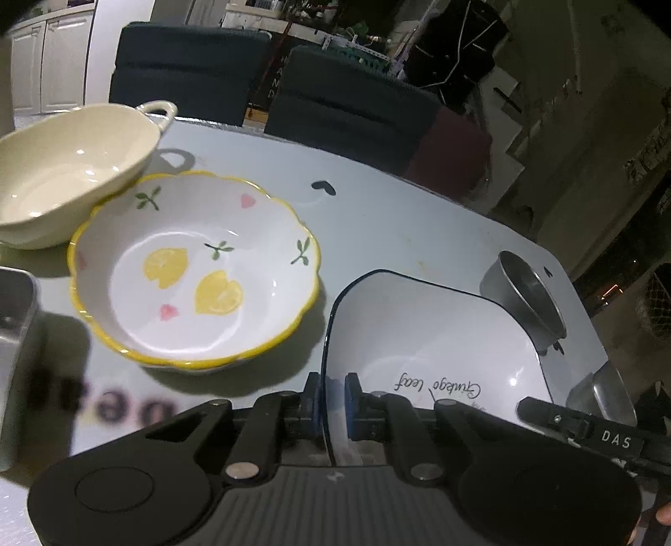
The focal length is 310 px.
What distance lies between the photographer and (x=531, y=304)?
30.7 centimetres

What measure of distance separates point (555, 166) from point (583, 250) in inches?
28.08

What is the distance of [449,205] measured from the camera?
1.484 ft

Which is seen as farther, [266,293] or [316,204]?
[316,204]

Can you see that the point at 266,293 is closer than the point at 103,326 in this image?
No

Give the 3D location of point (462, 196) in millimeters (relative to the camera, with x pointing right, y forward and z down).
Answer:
(903, 2001, -774)

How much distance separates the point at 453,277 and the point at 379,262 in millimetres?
98

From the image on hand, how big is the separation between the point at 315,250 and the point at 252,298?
0.175 ft

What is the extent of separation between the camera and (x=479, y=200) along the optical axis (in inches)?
83.72

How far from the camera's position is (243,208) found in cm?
21.8

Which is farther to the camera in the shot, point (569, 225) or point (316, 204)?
point (569, 225)

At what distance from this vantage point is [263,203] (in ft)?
0.707

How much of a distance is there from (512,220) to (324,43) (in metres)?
2.072

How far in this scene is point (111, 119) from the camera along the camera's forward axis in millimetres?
200

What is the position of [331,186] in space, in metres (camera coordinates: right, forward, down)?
(-0.005, 0.345, -0.139)

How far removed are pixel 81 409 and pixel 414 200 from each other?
1.422ft

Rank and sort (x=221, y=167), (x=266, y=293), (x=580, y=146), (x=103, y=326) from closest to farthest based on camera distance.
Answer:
(x=103, y=326)
(x=266, y=293)
(x=221, y=167)
(x=580, y=146)

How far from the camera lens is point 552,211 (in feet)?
7.349

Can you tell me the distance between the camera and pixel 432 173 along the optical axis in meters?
1.693

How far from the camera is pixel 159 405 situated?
0.486ft

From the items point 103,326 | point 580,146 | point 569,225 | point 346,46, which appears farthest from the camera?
point 569,225

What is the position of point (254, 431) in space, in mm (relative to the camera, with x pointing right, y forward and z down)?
(-22, 78, 34)

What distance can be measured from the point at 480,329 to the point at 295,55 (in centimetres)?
66.9
